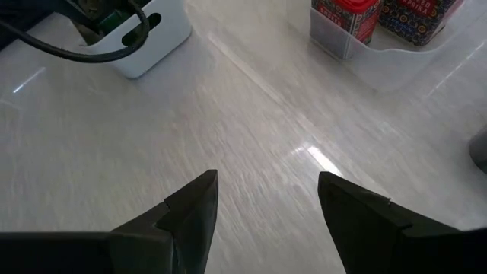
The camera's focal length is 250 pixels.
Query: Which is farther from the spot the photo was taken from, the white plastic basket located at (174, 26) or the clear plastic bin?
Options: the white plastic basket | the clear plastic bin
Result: the white plastic basket
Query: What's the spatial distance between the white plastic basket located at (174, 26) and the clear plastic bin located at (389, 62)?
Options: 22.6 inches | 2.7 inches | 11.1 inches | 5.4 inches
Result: 11.1 inches
